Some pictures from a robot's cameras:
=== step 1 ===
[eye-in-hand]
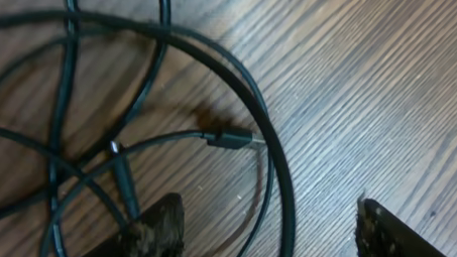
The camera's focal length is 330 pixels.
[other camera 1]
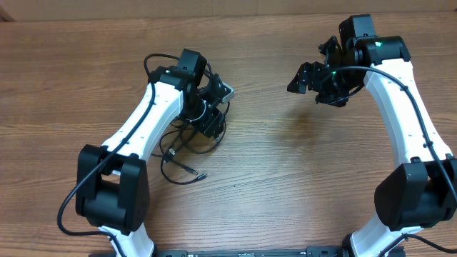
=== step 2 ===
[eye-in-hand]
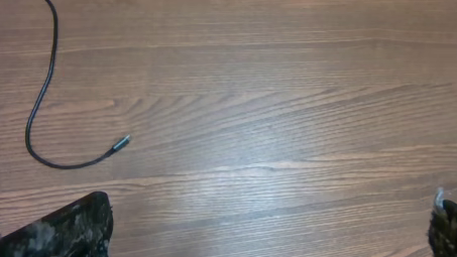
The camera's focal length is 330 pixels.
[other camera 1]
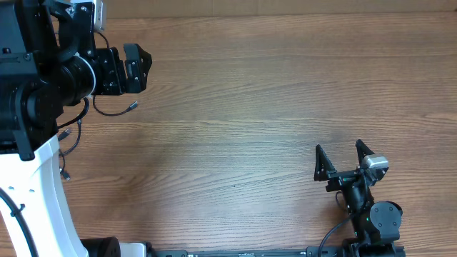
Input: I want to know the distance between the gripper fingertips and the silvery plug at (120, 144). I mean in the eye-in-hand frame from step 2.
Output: 44.8 cm
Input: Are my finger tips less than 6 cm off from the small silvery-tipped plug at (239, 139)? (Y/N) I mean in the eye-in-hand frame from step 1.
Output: N
